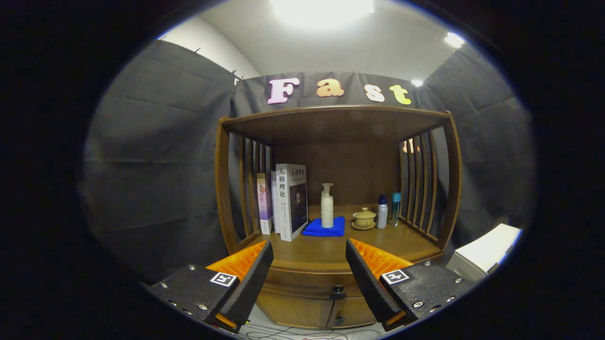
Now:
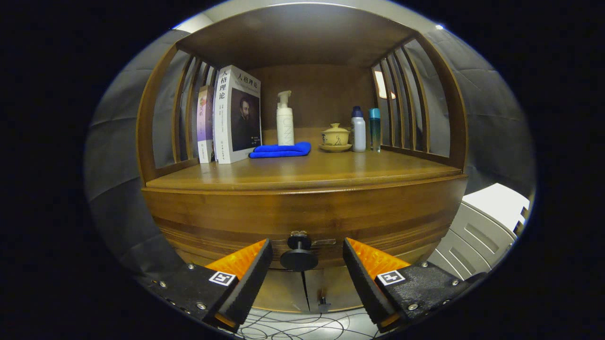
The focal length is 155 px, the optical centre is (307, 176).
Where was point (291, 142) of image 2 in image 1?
[331, 223]
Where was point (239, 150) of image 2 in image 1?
[295, 231]
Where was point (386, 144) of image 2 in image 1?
[403, 218]
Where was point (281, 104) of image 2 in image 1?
[325, 193]
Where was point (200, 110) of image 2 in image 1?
[260, 196]
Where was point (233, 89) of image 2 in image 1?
[290, 187]
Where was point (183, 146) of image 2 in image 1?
[250, 222]
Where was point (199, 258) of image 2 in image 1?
[269, 299]
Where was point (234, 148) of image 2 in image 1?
[293, 231]
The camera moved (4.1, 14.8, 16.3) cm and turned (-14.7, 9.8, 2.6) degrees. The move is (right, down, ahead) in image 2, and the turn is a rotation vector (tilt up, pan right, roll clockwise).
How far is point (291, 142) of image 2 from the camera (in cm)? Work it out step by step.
Match in image 1: (331, 223)
Lens distortion: too large to triangulate
Estimated depth ≈ 39.1 cm
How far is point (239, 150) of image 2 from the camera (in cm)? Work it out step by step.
Match in image 1: (295, 231)
Lens distortion: too large to triangulate
Estimated depth ≈ 32.4 cm
